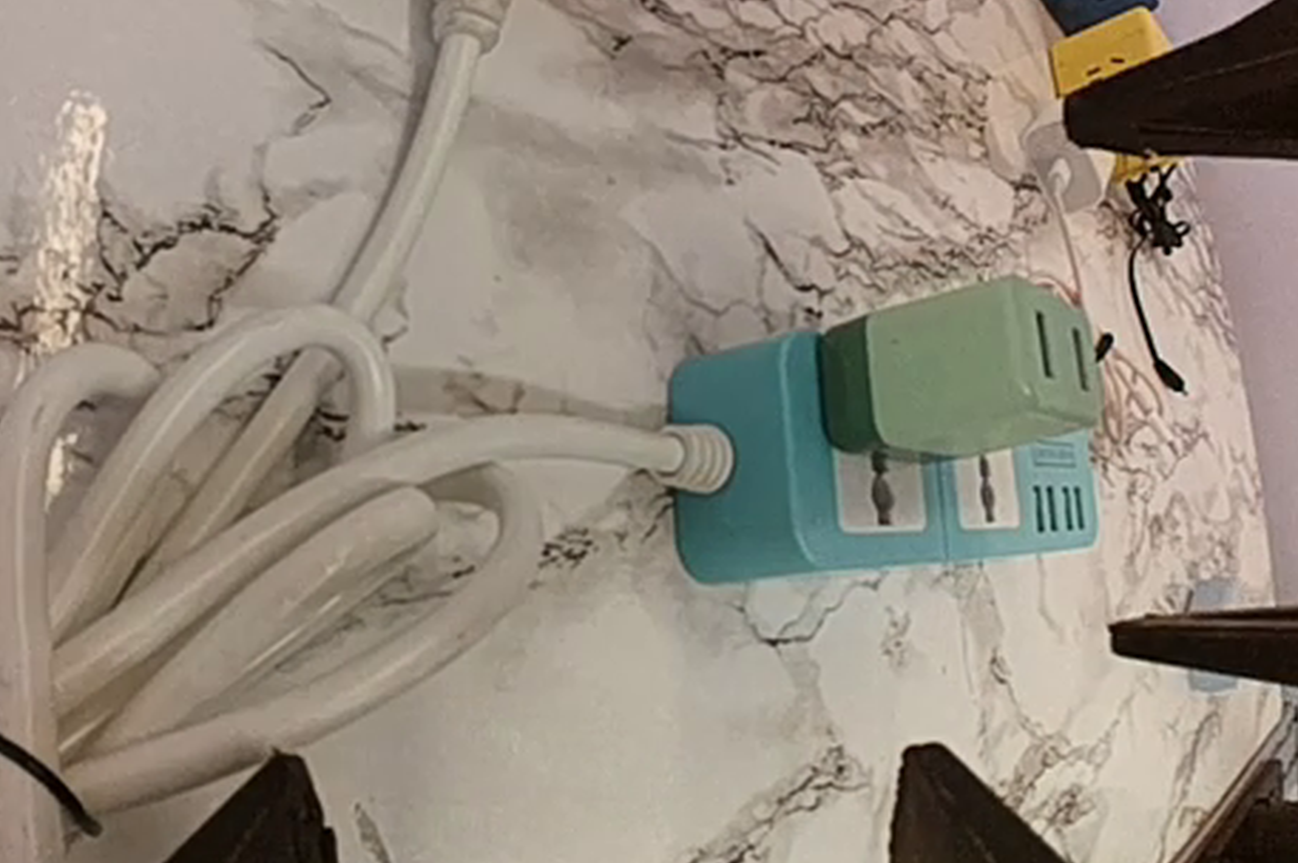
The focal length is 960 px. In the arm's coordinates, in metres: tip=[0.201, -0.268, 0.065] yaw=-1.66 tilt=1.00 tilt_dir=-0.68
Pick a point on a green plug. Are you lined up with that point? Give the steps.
Green plug: at (975, 370)
Where the gripper would land if lowered straight down: (354, 747)
Offset right in the picture ≈ 0.082 m
Offset up in the picture ≈ 0.061 m
Picture right, in the arm's axes = (cos(yaw), sin(yaw)) = (cos(-1.66), sin(-1.66)) = (-0.089, -0.996)
Picture up, in the arm's axes = (-sin(yaw), cos(yaw)) = (0.996, -0.089)
Move = offset right * picture right + offset up * picture up = 0.082 * (-0.089, -0.996) + 0.061 * (0.996, -0.089) = (0.053, -0.087) m
Goal = tip + move = (0.201, -0.268) + (0.053, -0.087) = (0.254, -0.355) m
Distance to move = sqrt(0.053^2 + (-0.087)^2) = 0.102 m
Lined up (within 0.02 m)? 0.102 >= 0.02, so no
